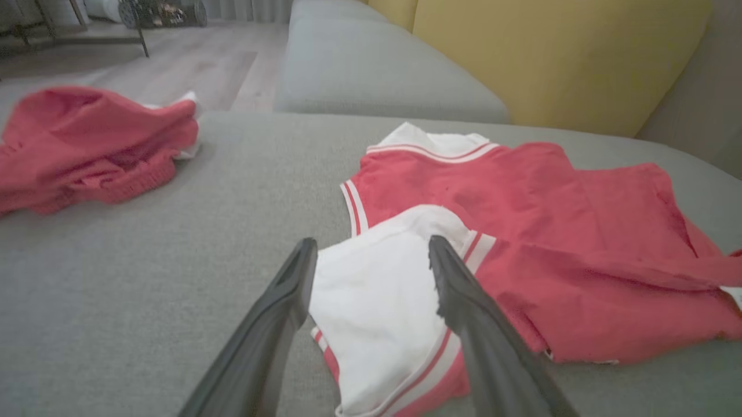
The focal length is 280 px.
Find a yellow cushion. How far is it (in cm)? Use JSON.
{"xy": [581, 59], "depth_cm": 57.1}
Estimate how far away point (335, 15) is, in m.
1.476
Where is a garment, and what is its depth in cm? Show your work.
Position in the image: (91, 148)
Edge pixels: (96, 89), (100, 200)
Size in the image = sqrt((100 - 96)^2 + (200 - 89)^2) = 111 px
Real size ≈ 8.8 cm
Distance from the camera = focal length * real size / size in the image = 280 * 8.8 / 111 = 22.2 cm
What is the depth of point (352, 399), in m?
0.145
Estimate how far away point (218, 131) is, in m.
0.349
